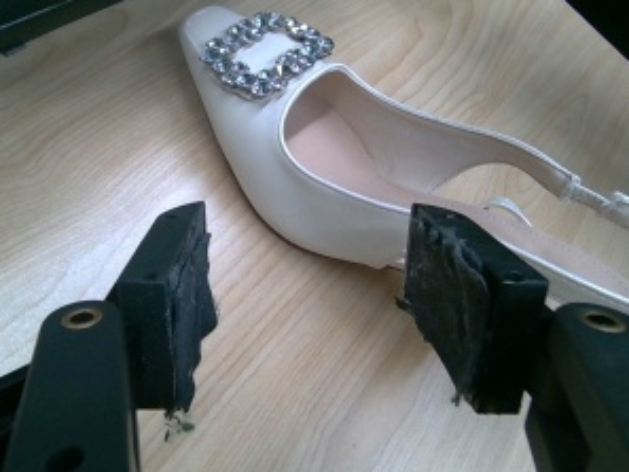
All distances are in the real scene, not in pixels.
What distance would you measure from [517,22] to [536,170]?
0.910 ft

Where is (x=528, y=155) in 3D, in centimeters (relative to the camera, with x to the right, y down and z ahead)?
(8.1, -3.1, 18.5)

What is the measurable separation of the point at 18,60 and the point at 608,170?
0.391m

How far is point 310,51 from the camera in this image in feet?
0.674

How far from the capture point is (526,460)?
8.95 inches

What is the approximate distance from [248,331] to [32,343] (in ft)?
0.267

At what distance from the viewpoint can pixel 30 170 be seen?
0.174 m

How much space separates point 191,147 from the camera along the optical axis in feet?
0.696

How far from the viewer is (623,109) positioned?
0.416m

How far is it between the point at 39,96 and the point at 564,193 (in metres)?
0.214

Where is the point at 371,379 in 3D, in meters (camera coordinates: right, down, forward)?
(0.025, 0.064, 0.207)

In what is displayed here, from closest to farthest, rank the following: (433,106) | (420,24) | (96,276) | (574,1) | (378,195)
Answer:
(96,276) → (378,195) → (433,106) → (420,24) → (574,1)

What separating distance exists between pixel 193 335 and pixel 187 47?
0.160 m

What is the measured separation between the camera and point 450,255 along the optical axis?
0.092 m

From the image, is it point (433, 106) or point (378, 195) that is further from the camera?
point (433, 106)

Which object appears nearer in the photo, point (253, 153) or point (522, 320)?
point (522, 320)

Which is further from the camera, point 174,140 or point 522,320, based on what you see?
point 174,140

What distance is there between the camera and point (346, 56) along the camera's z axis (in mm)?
287

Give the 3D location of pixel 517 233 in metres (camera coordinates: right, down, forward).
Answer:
(0.080, -0.001, 0.192)

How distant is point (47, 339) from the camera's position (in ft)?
0.205

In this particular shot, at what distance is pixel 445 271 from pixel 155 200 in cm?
13.9

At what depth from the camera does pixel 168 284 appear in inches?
2.94

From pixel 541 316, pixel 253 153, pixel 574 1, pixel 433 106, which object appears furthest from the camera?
pixel 574 1
